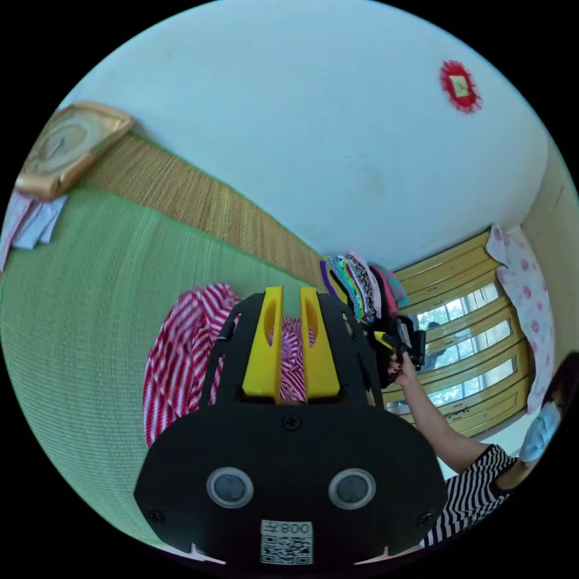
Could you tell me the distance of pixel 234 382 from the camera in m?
0.06

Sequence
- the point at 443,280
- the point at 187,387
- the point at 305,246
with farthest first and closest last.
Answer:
the point at 443,280 > the point at 305,246 > the point at 187,387

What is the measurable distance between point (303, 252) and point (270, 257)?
302 mm

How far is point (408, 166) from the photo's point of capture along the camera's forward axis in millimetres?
494

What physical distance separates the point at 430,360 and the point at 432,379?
0.563 ft

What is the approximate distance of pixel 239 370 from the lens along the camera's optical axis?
0.07 meters

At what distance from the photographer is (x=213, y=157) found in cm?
40.4

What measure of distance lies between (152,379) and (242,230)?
481mm

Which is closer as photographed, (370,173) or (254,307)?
(254,307)

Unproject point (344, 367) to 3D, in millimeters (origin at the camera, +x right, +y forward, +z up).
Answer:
(23, 70, -32)

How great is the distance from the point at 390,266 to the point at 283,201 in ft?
3.97

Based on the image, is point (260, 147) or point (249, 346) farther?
point (260, 147)

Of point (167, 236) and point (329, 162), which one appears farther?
point (329, 162)

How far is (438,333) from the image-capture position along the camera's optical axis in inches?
45.25

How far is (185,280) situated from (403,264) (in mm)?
1699

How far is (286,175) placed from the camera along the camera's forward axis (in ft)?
1.73

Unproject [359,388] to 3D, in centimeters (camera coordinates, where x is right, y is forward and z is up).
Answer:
(2.7, 6.1, -3.9)

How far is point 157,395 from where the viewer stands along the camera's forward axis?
0.20 meters

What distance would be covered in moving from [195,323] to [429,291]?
1.71m

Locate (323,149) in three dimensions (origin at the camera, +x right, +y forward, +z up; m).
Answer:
(0.103, 0.445, 0.494)

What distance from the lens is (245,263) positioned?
48.7cm

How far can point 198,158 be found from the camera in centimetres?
39.0

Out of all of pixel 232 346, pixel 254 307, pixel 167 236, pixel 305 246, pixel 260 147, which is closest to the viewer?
pixel 232 346
